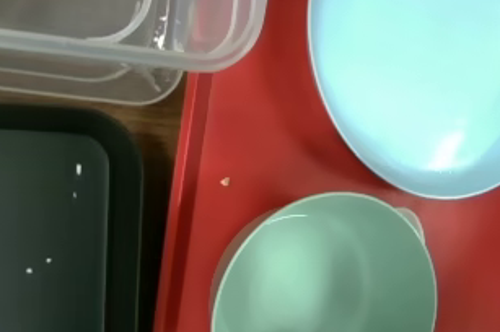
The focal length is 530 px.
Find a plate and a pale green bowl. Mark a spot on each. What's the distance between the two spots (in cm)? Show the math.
Plate: pixel (443, 43), depth ≈ 31.1 cm
Pale green bowl: pixel (321, 308), depth ≈ 29.7 cm
Offset in the image plane ≈ 17.0 cm
Depth offset = 31.1 - 29.7 = 1.4 cm
Total distance = sqrt(offset in the image plane^2 + depth offset^2) = sqrt(17.0^2 + 1.4^2) = 17.1 cm
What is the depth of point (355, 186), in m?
0.299
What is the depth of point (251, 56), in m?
0.269
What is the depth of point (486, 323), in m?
0.346
